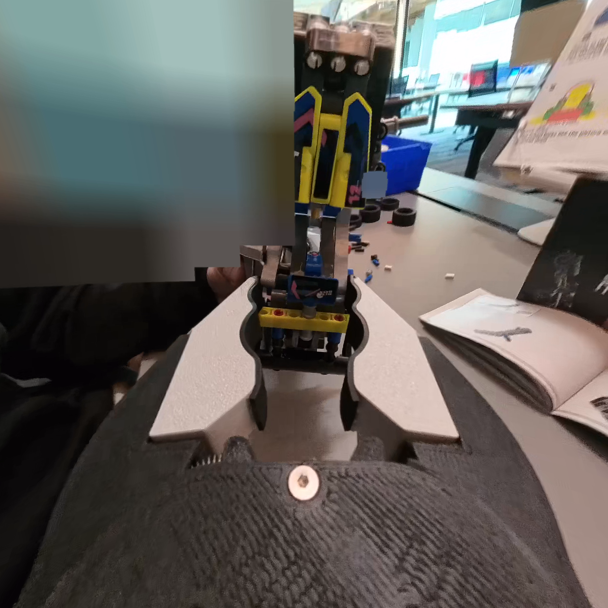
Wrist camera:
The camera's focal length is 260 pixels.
* **point 296,442 distance to camera:** 21 cm
* **point 250,326 depth value:** 10 cm
* **more remote of point 547,178 and point 574,550:** point 547,178
* **point 481,354 z distance from camera:** 24 cm
* **point 296,442 to point 547,178 straight line:** 43 cm
* **Euclidean distance point 592,327 to point 250,326:** 32 cm
* **point 163,343 camera depth:** 31 cm
* **point 592,327 distance to camera:** 24 cm
